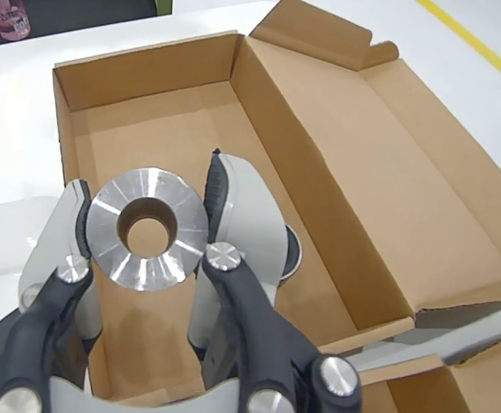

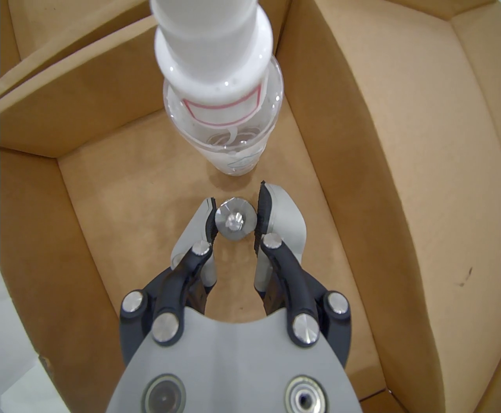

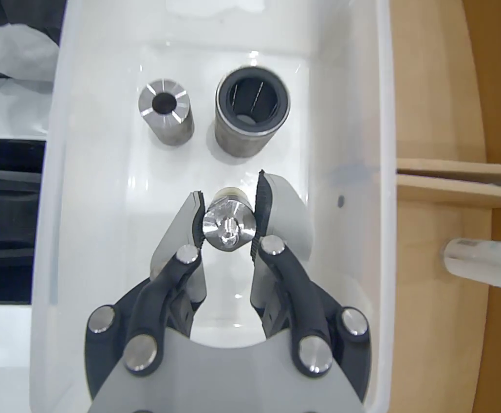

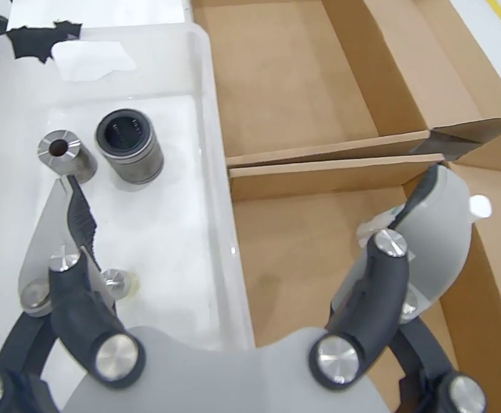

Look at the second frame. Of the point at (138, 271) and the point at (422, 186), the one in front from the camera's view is the point at (422, 186).
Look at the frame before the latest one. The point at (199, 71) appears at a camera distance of 21.8 cm.
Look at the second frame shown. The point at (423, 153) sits 9.7 cm from the camera.
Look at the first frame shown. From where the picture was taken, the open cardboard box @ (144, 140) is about 35.7 cm away.
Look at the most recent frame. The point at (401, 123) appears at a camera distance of 31.9 cm.
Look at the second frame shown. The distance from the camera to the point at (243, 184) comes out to 15.5 cm.
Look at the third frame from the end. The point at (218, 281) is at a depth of 15.7 cm.
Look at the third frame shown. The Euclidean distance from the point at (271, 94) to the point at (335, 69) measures 7.5 cm.
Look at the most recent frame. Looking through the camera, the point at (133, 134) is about 27.9 cm away.
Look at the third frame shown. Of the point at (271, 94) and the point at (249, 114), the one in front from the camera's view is the point at (271, 94).
